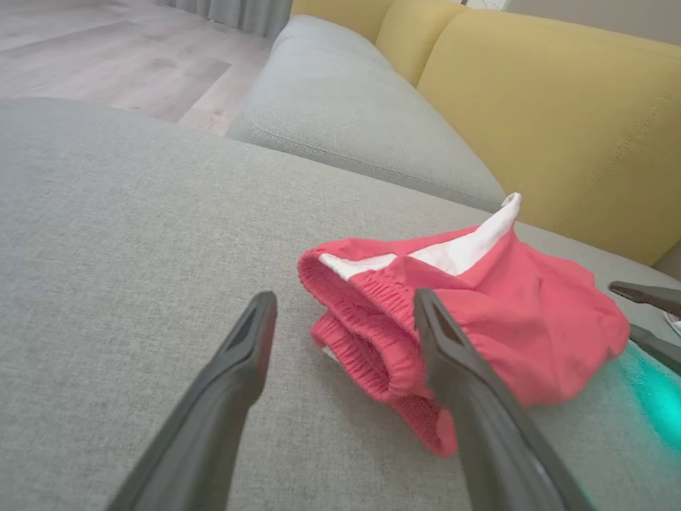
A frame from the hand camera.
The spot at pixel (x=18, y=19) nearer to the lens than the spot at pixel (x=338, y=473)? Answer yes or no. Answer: no
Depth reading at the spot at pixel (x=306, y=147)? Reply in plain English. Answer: The camera is separated from the spot at pixel (x=306, y=147) by 569 mm.
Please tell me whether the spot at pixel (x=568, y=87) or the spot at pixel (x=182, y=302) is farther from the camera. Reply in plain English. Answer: Between the spot at pixel (x=568, y=87) and the spot at pixel (x=182, y=302), the one lying at greater depth is the spot at pixel (x=568, y=87).
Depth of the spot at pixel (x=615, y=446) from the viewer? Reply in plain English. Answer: From where the picture was taken, the spot at pixel (x=615, y=446) is about 210 mm away.
